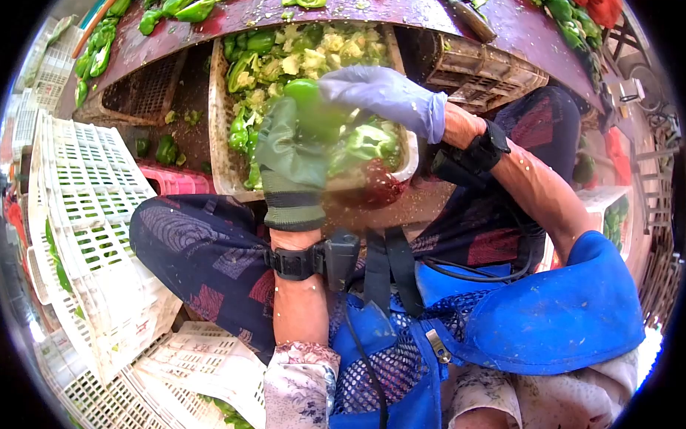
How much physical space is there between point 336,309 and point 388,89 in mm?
268

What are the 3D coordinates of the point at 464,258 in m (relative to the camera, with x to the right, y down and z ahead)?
(0.161, 0.060, 0.270)

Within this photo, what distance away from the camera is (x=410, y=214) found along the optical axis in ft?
2.118

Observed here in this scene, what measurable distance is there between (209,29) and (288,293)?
1.494 feet

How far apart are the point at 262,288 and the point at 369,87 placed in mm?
263

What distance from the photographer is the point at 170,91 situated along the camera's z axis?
0.590 m

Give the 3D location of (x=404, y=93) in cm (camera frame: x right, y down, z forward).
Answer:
(5.8, -11.3, 18.8)

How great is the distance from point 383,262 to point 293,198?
149 mm

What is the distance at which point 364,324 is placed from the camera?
0.814 feet

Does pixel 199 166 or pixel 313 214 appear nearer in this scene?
pixel 313 214

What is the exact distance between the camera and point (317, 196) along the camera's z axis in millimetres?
237

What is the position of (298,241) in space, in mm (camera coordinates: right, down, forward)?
(-45, 28, 230)

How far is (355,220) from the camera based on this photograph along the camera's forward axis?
0.643 m

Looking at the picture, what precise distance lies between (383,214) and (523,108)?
462 millimetres

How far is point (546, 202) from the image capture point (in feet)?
0.567

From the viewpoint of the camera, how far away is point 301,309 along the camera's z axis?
0.795 ft

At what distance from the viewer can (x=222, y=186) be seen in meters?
0.365

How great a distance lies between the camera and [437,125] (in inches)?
7.59

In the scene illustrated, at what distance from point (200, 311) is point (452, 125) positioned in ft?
1.191
